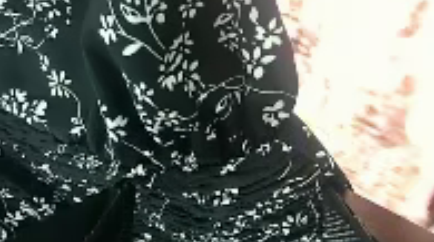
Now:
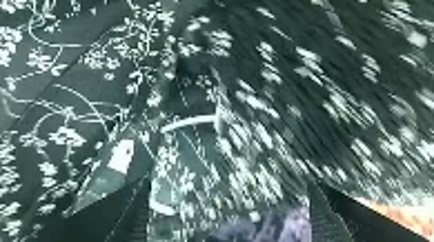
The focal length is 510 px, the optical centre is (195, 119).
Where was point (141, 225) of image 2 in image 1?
on the gripper
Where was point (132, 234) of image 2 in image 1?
on the gripper
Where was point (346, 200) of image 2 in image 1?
on the gripper
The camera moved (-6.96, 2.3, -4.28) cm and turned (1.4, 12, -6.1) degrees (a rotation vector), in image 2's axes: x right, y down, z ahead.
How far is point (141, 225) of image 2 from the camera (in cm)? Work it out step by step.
Match in image 1: it moves with the camera, so can't triangulate
Depth ≈ 15.7 cm
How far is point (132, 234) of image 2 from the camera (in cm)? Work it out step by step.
Match in image 1: it moves with the camera, so can't triangulate
Depth ≈ 14.8 cm
